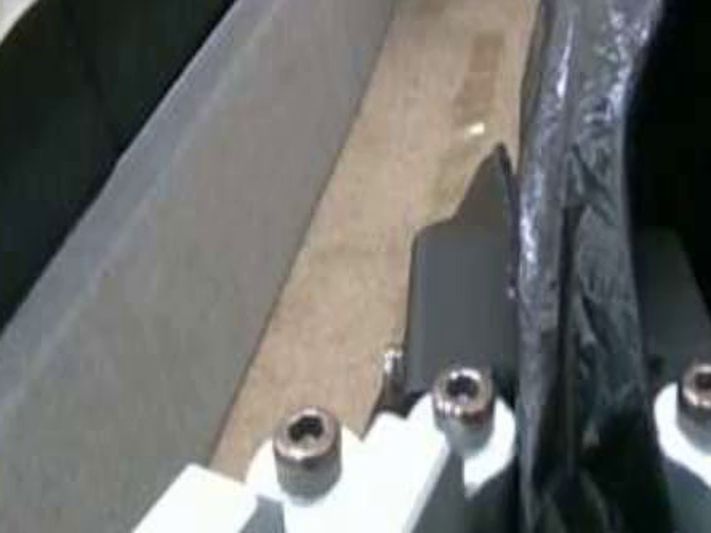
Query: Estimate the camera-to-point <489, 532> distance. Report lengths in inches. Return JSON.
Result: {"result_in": 3.6}
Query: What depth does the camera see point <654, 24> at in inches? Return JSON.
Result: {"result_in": 4.1}
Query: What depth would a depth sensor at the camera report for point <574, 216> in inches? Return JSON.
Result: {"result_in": 3.8}
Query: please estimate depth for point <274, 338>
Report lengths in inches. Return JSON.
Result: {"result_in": 29.3}
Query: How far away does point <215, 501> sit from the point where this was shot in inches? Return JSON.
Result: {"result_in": 3.4}
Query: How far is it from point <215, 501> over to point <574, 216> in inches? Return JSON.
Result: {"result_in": 1.9}
